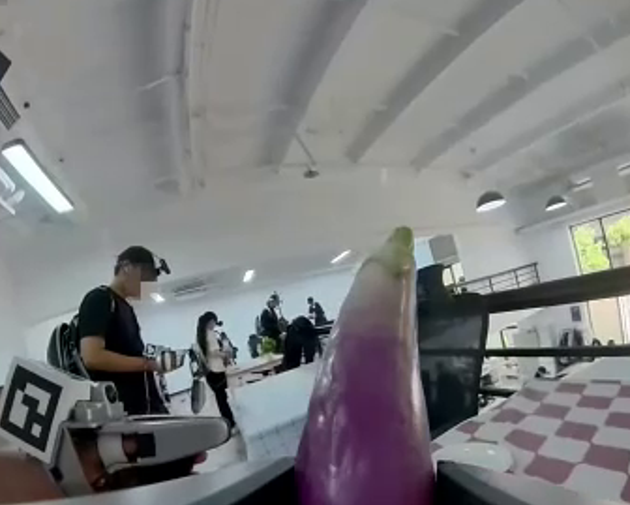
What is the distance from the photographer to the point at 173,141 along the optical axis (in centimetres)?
318.3

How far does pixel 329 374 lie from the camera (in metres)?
0.088

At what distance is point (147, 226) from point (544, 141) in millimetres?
6702

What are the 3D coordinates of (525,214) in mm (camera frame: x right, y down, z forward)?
(4613, -1084, 5401)

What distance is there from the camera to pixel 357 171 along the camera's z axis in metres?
5.236

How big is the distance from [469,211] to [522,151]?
66.56 inches

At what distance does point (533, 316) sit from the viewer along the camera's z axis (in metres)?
4.770

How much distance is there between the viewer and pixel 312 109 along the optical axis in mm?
3730

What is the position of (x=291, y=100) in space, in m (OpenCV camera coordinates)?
(-0.318, -1.837, 3.443)

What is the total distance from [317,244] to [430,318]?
146.37 inches

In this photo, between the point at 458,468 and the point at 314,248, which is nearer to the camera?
the point at 458,468

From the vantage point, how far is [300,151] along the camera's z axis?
4.402 metres

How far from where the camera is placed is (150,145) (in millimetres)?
3299

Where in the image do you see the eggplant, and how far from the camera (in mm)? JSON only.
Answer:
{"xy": [366, 440], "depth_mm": 67}

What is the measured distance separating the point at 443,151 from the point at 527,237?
9.743ft

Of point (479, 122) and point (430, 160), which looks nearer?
point (479, 122)

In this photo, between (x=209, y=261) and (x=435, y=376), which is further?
(x=209, y=261)

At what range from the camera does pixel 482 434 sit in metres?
0.483
